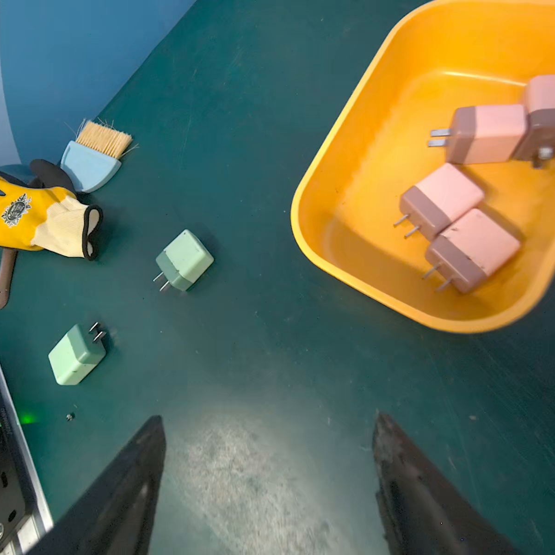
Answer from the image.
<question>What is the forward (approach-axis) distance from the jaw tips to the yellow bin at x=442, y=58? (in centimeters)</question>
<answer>Approximately 28.4 cm.</answer>
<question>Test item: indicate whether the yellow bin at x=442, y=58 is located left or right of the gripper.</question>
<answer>It's right for the yellow bin at x=442, y=58.</answer>
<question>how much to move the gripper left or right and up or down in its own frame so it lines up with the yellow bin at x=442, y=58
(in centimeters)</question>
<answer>Go 16.5 cm to the right and 11.8 cm up.</answer>
